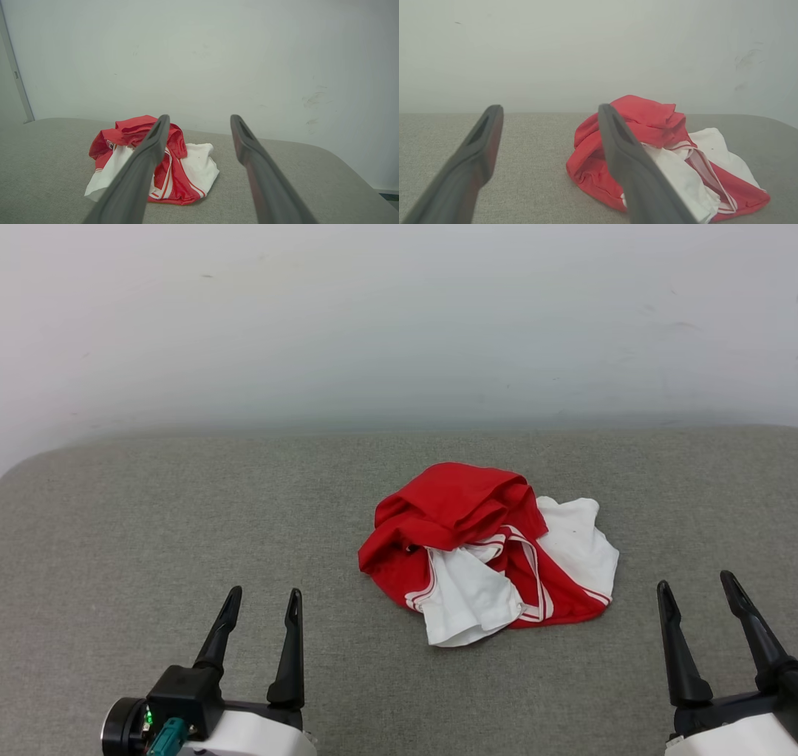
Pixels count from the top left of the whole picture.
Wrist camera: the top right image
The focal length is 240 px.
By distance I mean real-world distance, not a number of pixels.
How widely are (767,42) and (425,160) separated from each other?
3.160 ft

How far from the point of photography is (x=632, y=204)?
7.4 cm

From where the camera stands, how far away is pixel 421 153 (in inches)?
12.67

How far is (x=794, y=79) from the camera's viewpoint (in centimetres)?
92.1

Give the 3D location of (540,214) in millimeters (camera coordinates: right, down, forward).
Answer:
(-65, 115, 272)

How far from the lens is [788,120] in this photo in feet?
3.28

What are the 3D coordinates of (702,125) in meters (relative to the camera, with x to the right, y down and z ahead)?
(0.221, 0.028, 0.566)

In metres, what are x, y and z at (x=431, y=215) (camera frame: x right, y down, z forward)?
(-0.042, 0.027, 0.056)

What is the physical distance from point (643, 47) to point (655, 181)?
66.0cm

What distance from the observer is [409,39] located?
19.57 inches

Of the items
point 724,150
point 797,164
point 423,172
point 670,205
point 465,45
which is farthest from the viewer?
point 465,45

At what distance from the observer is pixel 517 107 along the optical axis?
65.2 cm

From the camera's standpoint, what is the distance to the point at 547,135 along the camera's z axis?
423 mm

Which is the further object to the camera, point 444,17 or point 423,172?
point 444,17

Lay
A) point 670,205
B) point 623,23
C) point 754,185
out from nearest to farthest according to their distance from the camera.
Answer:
point 670,205 < point 754,185 < point 623,23

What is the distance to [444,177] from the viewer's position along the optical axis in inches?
2.56

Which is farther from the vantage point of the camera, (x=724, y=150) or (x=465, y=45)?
(x=465, y=45)

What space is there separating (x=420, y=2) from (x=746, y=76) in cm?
96.3

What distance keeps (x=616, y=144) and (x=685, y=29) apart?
2.340 ft

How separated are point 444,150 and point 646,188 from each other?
0.36 metres

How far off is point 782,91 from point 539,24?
86.6 centimetres

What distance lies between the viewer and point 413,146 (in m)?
0.33

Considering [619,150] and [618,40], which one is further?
[618,40]
